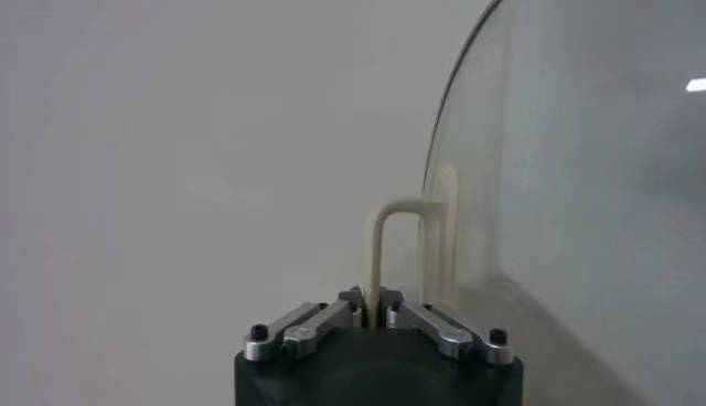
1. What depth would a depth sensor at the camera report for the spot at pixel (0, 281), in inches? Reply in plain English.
Somewhere near 20.1 inches.
